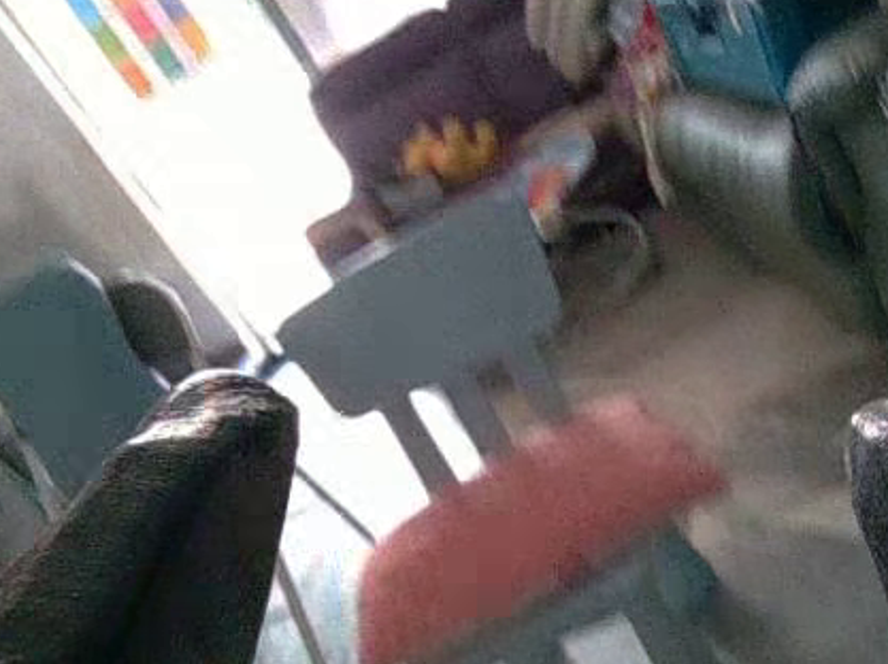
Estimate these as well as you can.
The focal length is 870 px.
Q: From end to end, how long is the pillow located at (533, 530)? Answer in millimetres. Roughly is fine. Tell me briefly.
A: That's around 405 mm.
